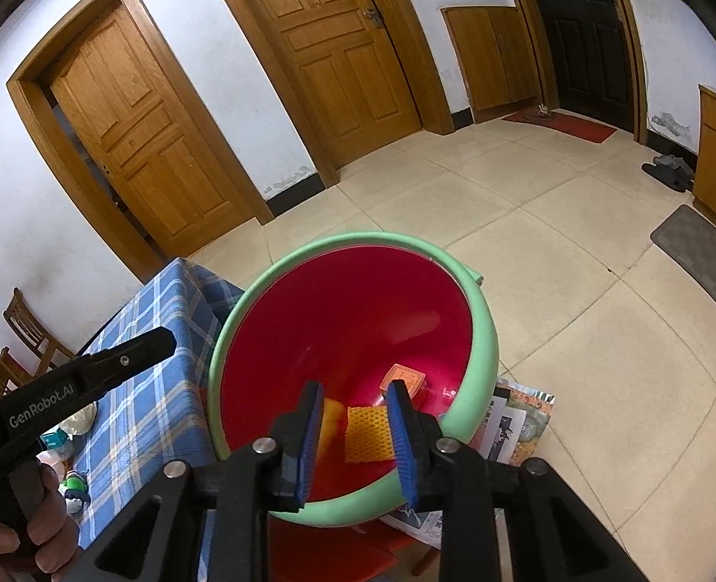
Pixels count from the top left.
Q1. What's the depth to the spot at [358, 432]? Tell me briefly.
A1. Approximately 384 mm.

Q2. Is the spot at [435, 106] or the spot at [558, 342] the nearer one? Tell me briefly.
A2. The spot at [558, 342], I think.

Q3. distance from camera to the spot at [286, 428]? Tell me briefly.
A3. It's roughly 86 mm from the lens.

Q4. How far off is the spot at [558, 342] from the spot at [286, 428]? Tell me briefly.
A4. I get 782 mm.

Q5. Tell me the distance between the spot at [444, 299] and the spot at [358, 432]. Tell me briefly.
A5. approx 237 mm

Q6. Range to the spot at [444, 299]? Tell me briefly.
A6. Estimated at 261 mm.

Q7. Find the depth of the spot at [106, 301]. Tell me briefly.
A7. Around 1583 mm.

